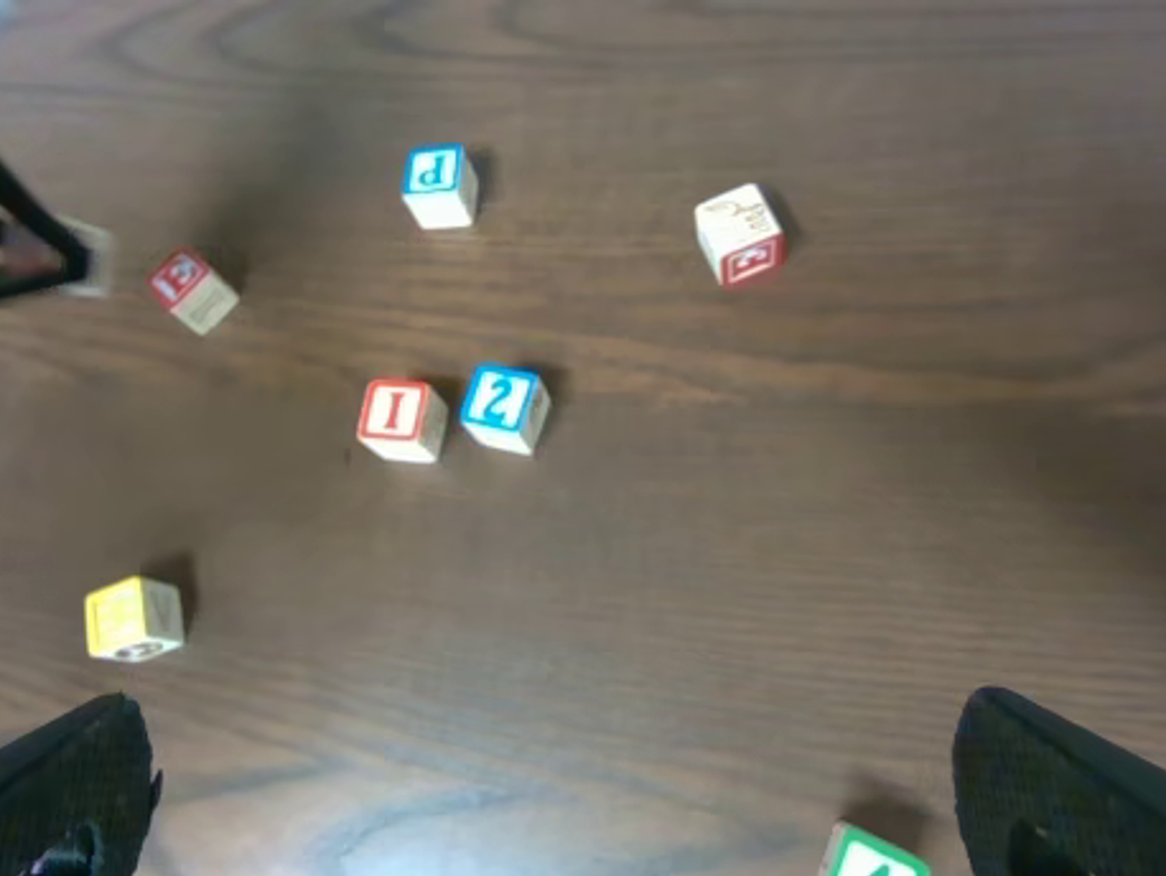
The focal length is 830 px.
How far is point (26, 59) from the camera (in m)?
0.58
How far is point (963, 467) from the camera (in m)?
0.35
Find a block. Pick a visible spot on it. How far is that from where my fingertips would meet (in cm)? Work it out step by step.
Where the fingertips would meet: pixel (537, 758), depth ≈ 9.5 cm
Block: pixel (131, 612), depth ≈ 38.1 cm
Forward = object depth − fingertip depth = 38.1 − 9.5 = 28.6 cm
Right of the fingertips ≈ -18.9 cm
Down from the fingertips ≈ 3.8 cm
Total distance = √(forward² + right² + down²) = √(28.6² + (-18.9)² + 3.8²) = 34.5 cm
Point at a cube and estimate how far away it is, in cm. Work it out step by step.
Pixel: (441, 182)
Opposite edges: (440, 146), (440, 227)
Size in the image = 227 − 146 = 81 px
True size ≈ 4.1 cm
Depth = focal length × true size ÷ size in the image = 830 × 4.1 ÷ 81 = 42.0 cm
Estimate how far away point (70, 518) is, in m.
0.44
